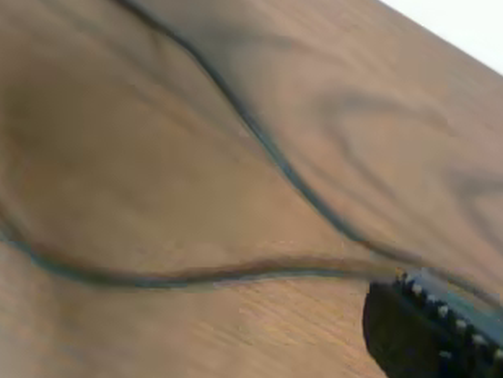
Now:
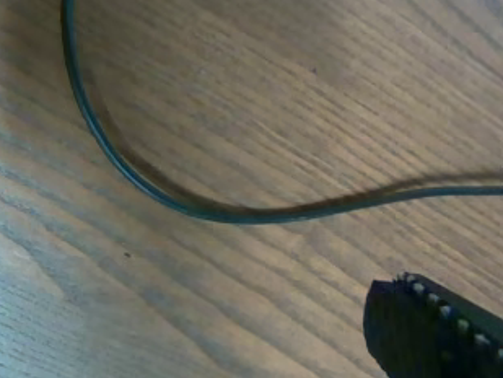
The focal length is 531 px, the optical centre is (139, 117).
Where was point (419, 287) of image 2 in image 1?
on the gripper
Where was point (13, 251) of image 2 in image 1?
out of view
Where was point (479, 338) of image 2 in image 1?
on the gripper
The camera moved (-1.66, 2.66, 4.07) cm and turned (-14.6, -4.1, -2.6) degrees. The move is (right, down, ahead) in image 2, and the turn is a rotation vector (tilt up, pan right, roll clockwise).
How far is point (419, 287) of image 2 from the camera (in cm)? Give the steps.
In image 1: it moves with the camera, so can't triangulate
Depth by eye ~ 8.9 cm
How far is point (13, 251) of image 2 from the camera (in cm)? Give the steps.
In image 1: out of view, so can't triangulate
Depth by eye ~ 22.0 cm
